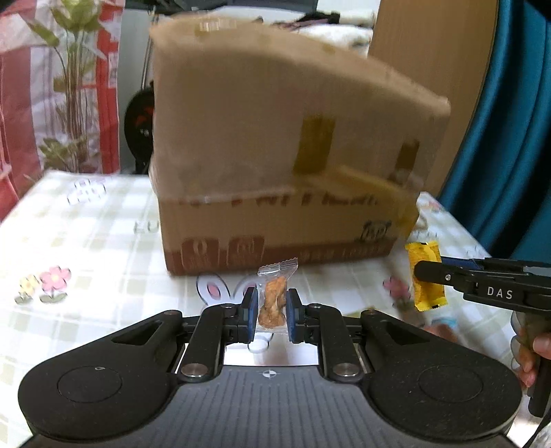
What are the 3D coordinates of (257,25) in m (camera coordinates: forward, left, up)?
(0.136, 0.012, 0.141)

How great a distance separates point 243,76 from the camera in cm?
15.0

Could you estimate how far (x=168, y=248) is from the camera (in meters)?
0.228

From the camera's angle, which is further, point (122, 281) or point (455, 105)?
point (455, 105)

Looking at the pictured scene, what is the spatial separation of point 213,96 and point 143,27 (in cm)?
160.8

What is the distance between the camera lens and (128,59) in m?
1.074

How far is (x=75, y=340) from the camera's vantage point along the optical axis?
17.5 centimetres

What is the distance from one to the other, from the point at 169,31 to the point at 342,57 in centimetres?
12.5

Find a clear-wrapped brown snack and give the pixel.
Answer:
(274, 300)

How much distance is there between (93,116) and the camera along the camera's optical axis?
29.24 inches

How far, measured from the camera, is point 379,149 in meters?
0.220

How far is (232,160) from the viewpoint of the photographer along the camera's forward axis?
7.46 inches

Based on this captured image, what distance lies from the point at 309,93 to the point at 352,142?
0.061m

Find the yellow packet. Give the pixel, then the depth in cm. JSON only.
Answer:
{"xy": [429, 296], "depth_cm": 23.3}

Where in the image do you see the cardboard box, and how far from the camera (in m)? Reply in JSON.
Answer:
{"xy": [276, 165], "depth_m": 0.203}

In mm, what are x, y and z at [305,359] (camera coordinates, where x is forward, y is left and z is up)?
(220, -29, -119)

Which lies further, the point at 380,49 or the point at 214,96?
the point at 380,49

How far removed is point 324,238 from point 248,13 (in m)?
1.333

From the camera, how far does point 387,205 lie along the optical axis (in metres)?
0.275

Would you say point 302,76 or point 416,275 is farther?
point 416,275
